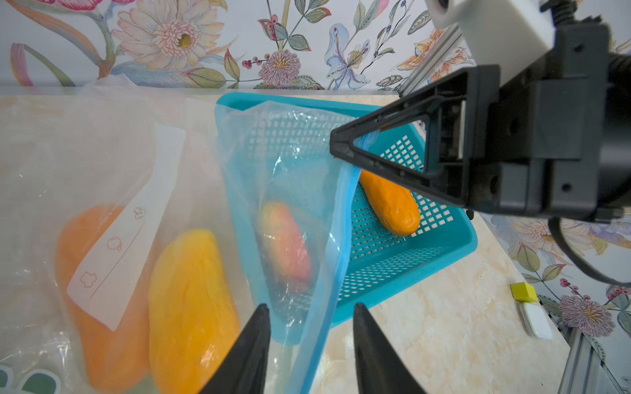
point-to-point distance the point at 347,83–the point at 361,18 (mm) ... 158
point-to-point distance the point at 538,290–the point at 180,95 (mm) ... 919
point-to-point distance the point at 430,319–the point at 442,69 (mm) ... 630
camera depth of the point at 361,18 (mm) ... 437
viewer distance to the point at 347,83 (mm) ... 585
